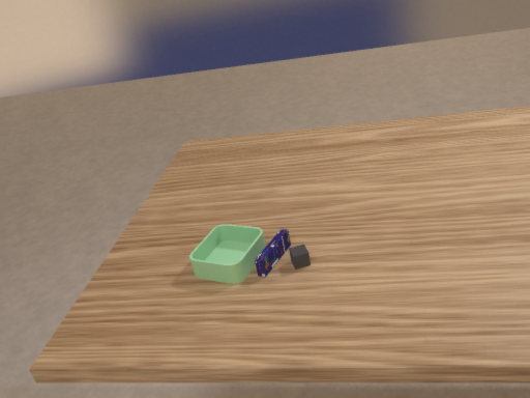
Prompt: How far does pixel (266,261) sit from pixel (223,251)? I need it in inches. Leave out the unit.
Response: 4.4

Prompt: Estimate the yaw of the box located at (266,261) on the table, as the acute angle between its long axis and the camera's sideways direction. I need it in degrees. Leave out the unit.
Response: 61

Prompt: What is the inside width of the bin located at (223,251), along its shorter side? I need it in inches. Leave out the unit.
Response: 3.4

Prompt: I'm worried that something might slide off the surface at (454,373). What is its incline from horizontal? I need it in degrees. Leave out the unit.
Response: 90

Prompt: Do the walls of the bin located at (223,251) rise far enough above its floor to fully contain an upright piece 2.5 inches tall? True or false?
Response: false

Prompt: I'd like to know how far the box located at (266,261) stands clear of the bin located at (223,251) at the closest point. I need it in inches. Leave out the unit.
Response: 0.7

